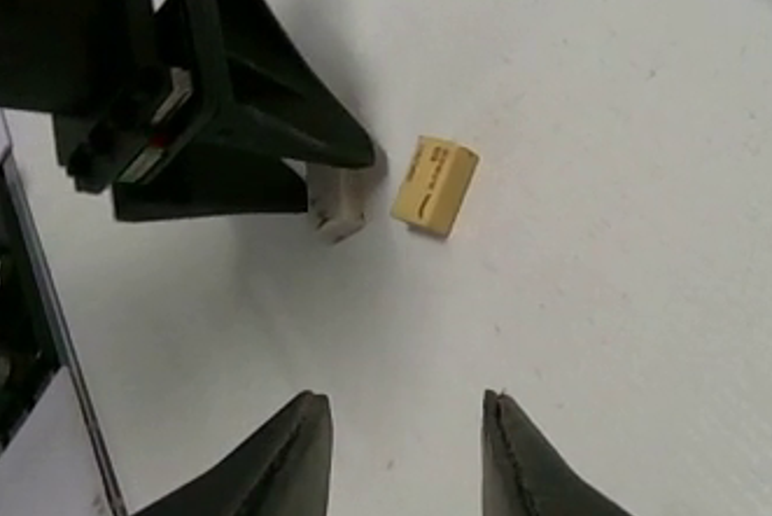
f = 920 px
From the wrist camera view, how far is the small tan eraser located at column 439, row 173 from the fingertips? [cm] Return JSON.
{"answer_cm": 19.1}
